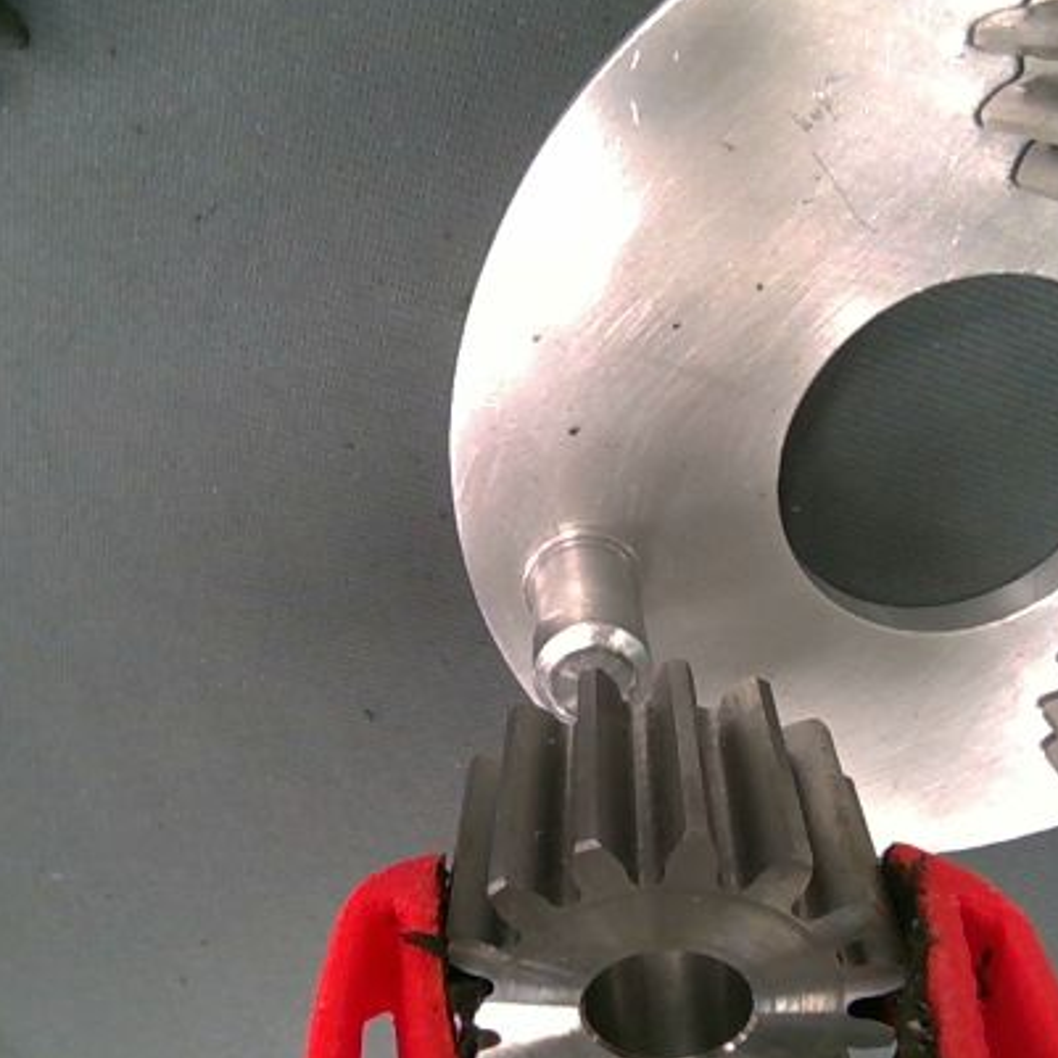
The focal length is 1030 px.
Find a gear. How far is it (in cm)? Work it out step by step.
Location: (666, 914)
Opposite edges: (459, 967), (868, 841)
Size in the image = sqrt((868 - 459)^2 + (967 - 841)^2) = 428 px
Real size ≈ 3.6 cm
Depth = focal length * real size / size in the image = 1030 * 3.6 / 428 = 8.7 cm
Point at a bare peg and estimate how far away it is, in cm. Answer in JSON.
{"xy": [581, 616], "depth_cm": 12.4}
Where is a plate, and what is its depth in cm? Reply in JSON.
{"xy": [750, 304], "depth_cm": 12.6}
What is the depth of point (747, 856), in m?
0.08
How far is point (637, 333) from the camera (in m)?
0.13
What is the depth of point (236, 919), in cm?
18.6
